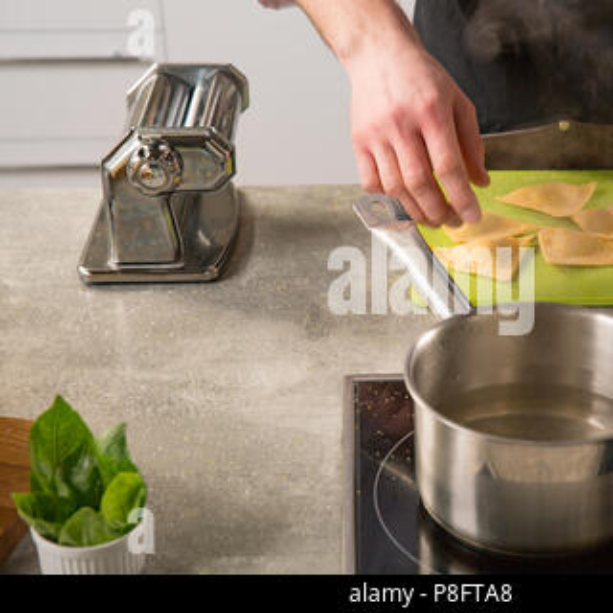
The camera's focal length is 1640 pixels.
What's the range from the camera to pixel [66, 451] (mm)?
Approximately 1068 mm.

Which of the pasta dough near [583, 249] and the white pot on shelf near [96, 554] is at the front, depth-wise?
The white pot on shelf is nearer.

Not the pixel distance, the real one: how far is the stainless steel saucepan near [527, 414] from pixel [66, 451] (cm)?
About 32.5 cm apart.

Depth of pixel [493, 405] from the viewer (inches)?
About 46.4 in from the camera.

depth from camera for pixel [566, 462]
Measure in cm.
Maybe 102.9 cm.

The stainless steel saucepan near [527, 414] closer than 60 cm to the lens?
No

